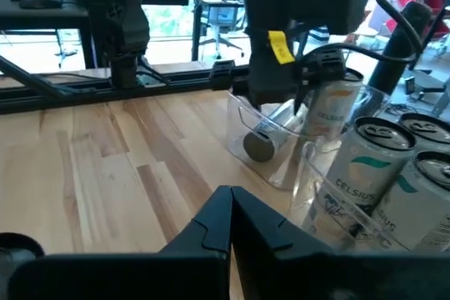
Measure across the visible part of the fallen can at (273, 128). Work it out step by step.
Physical size ≈ 4.2 cm
Endpoints: (265, 120), (287, 141)
Size in pixels = √((287 − 265)² + (141 − 120)²) = 30 px
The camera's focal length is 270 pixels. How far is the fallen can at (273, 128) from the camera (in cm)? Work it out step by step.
Distance from the camera = focal length × physical size ÷ size in pixels = 270 × 4.2 ÷ 30 = 37.8 cm
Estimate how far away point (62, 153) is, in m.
0.424
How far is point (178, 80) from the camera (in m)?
0.672
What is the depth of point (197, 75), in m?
0.687
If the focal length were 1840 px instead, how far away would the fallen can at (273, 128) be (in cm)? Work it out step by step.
Distance from the camera = focal length × physical size ÷ size in pixels = 1840 × 4.2 ÷ 30 = 257.6 cm
